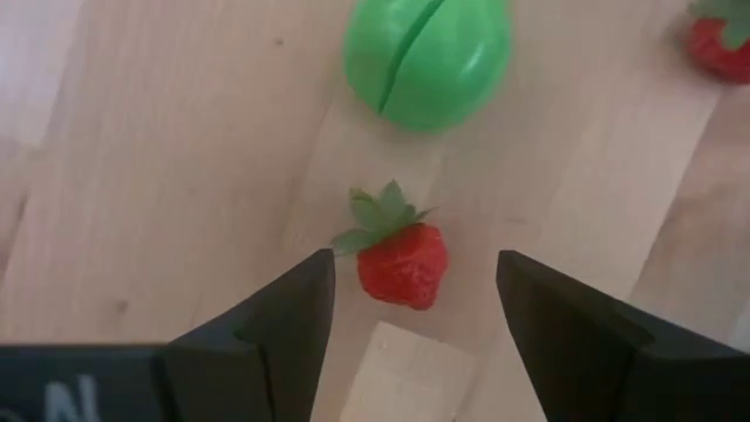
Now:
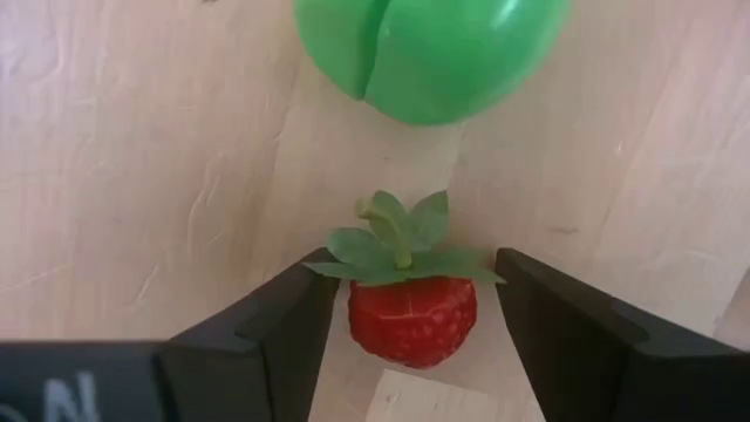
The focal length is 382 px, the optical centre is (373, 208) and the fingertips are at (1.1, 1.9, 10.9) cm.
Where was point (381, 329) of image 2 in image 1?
[380, 274]
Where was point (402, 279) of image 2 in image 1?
[391, 232]
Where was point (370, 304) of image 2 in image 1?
[372, 257]
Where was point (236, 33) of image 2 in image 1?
[297, 65]
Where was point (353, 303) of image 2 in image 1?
[360, 260]
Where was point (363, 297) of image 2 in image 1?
[367, 254]
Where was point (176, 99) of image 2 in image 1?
[249, 105]
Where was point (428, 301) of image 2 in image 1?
[410, 246]
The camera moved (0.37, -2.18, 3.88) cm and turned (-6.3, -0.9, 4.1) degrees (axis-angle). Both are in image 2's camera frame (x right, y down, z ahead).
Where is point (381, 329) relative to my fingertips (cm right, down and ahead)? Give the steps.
In image 1: (380, 274)
Lens distortion: small
With the camera's turn undone = (380, 274) rotated by (6.3, 0.9, -4.1) degrees = (389, 231)
Parallax in y = 231 - 329 = -98 px
Pixels from centre = 231 - 208 = 23 px
Depth = (focal length * move down - pixels from centre * move ahead) / parallax = (382 * (-2.18) - 23 * 3.88) / (-98) = (-832.76 - 89.24) / (-98) = -922 / (-98) = 9.4 cm
Right of the camera = (x - centre x) * depth / focal length = (381 - 373) * 9.4 / 382 = 0.2 cm
Down from the camera = (y - centre y) * depth / focal length = (329 - 208) * 9.4 / 382 = 3.0 cm
Offset = (right, down, depth) - fingertips = (0.2, 3.0, 9.4) - (1.1, 1.9, 10.9) = (-0.9, 1.1, -1.5) cm
Would the fingertips close on that exact spot? yes
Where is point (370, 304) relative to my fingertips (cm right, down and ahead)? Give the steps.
In image 1: (372, 257)
Lens distortion: small
With the camera's turn undone = (372, 257) rotated by (6.3, 0.9, -4.1) degrees = (380, 215)
Parallax in y = 215 - 304 = -89 px
Pixels from centre = 215 - 208 = 7 px
Depth = (focal length * move down - pixels from centre * move ahead) / parallax = (382 * (-2.18) - 7 * 3.88) / (-89) = (-832.76 - 27.16) / (-89) = -859.92 / (-89) = 9.7 cm
Right of the camera = (x - centre x) * depth / focal length = (370 - 373) * 9.7 / 382 = -0.1 cm
Down from the camera = (y - centre y) * depth / focal length = (304 - 208) * 9.7 / 382 = 2.4 cm
Offset = (right, down, depth) - fingertips = (-0.1, 2.4, 9.7) - (1.1, 1.9, 10.9) = (-1.2, 0.5, -1.2) cm
Would the fingertips close on that exact spot? yes
